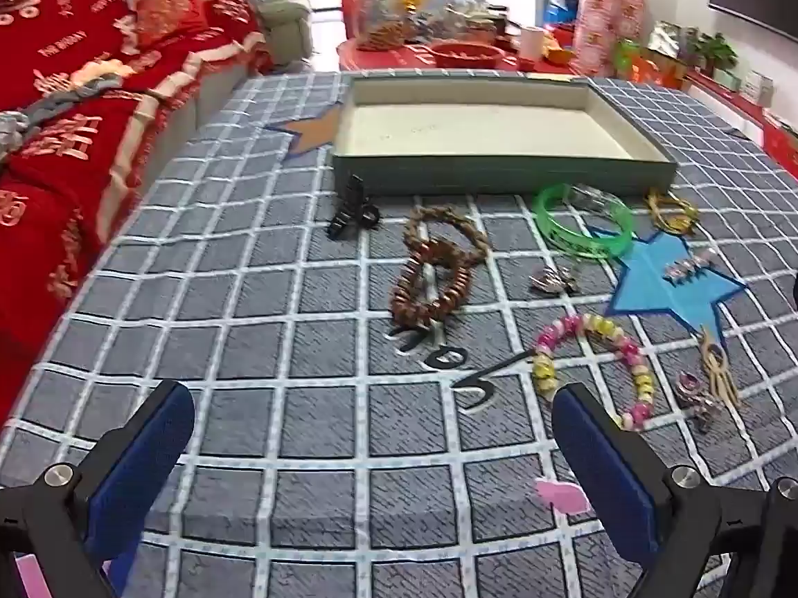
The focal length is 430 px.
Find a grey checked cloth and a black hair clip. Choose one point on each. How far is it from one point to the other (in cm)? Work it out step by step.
Grey checked cloth: pixel (344, 530), depth ~ 14.2 cm
Black hair clip: pixel (356, 208), depth ~ 28.6 cm
Difference across the image ~ 13.9 cm
Depth difference = 28.6 - 14.2 = 14.4 cm
Straight-line distance = sqrt(difference across the image**2 + depth difference**2) = sqrt(13.9**2 + 14.4**2) = 20.0 cm
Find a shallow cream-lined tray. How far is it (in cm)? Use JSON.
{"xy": [433, 133], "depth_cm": 39.6}
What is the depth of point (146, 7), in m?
1.75
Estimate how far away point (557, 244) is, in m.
0.27
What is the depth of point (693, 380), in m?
0.17
